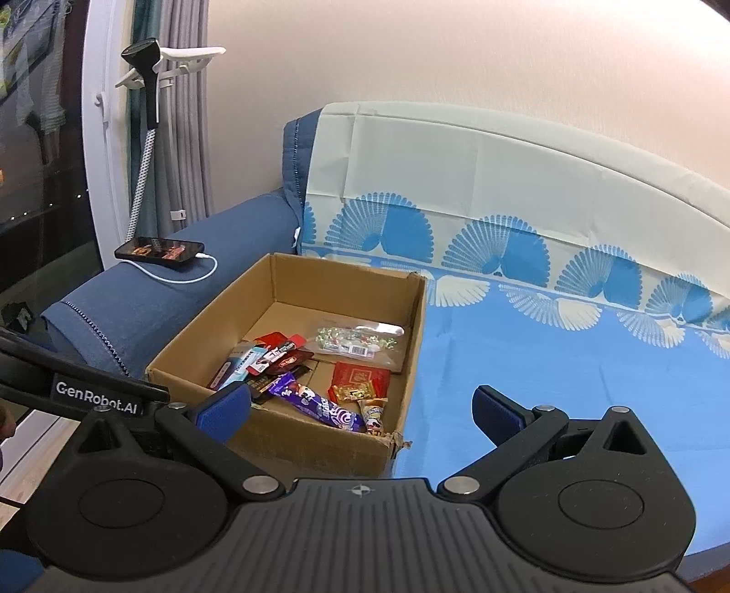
### how far past the point at <246, 314> is the point at <649, 222>, depth-wise
Answer in a sentence.
The depth offset of the point at <649, 222> relative to the point at <246, 314> is 8.7 centimeters.

### how far past the point at <537, 496> is the point at <322, 296>, depth-wise
Answer in a sentence.
The depth offset of the point at <322, 296> relative to the point at <537, 496> is 56.2 centimeters.

### how far past the point at <92, 457> is the point at <281, 385>, depth-wise
Answer in a sentence.
The depth offset of the point at <281, 385> relative to the point at <92, 457> is 35.6 centimeters.

### From the camera, how far is the point at <214, 153>? Answer in a sentence.
In camera coordinates, the point at <214, 153> has a depth of 106.1 centimeters.

